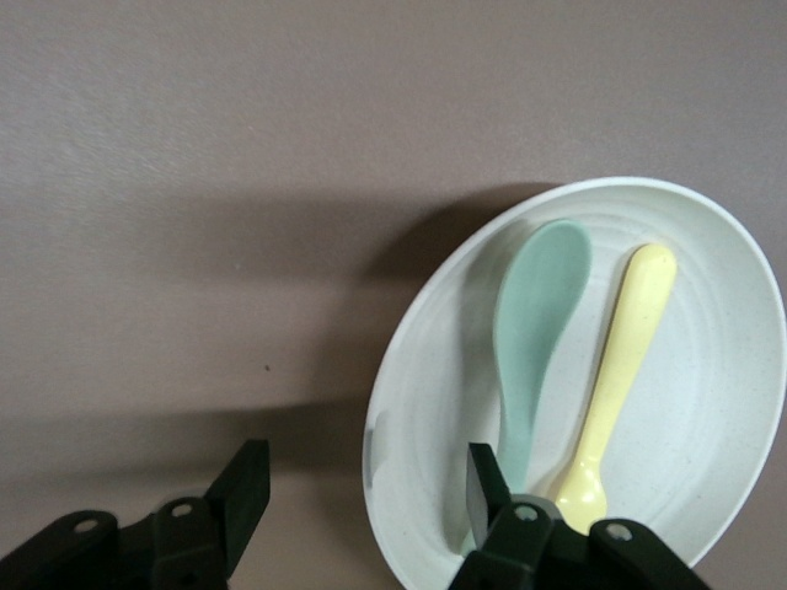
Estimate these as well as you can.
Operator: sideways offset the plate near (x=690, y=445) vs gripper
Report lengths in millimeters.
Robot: Right 159 mm.
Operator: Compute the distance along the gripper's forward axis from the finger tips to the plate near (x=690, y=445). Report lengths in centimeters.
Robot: 7.5 cm.
